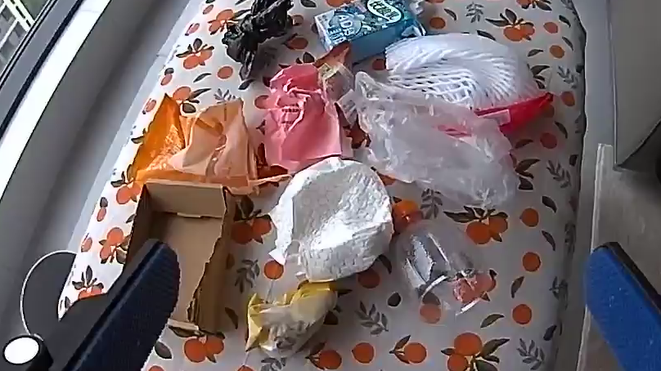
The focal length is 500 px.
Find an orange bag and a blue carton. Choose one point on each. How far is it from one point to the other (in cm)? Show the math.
Orange bag: pixel (199, 142), depth ≈ 50.5 cm
Blue carton: pixel (370, 24), depth ≈ 59.6 cm
Difference across the image ≈ 22.5 cm
Depth difference = 59.6 - 50.5 = 9.1 cm
Straight-line distance = sqrt(difference across the image^2 + depth difference^2) = sqrt(22.5^2 + 9.1^2) = 24.3 cm
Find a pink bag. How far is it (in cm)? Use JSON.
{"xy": [301, 118], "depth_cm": 53.6}
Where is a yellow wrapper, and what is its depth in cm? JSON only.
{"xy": [293, 314], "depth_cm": 40.9}
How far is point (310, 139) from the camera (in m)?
0.536
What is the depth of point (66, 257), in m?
0.857
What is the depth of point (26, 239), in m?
1.104
